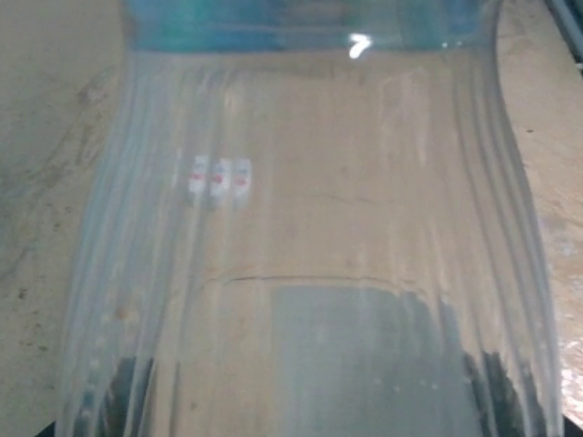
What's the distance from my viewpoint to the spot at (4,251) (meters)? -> About 0.296 meters
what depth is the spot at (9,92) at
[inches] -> About 16.0 inches
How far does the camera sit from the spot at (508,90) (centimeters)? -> About 32.8 centimeters
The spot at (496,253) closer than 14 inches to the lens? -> Yes
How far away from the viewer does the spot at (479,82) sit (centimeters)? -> About 34.0 centimeters
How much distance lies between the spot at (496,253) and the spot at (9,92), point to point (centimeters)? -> About 36.2 centimeters
